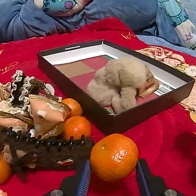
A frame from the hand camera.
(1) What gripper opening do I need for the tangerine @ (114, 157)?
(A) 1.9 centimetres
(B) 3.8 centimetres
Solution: B
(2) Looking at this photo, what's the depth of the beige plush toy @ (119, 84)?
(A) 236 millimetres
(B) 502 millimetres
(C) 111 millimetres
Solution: A
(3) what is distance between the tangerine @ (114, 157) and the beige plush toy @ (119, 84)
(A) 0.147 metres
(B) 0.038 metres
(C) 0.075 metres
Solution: A
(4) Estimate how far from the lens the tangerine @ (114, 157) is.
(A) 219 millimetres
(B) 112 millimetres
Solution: B
